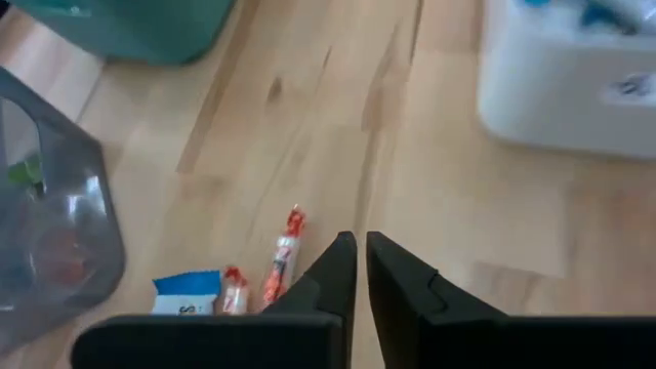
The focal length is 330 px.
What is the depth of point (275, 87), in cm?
21.8
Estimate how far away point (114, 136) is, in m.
0.224
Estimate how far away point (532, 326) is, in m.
0.035
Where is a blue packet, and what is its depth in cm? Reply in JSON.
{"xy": [188, 290], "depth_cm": 16.8}
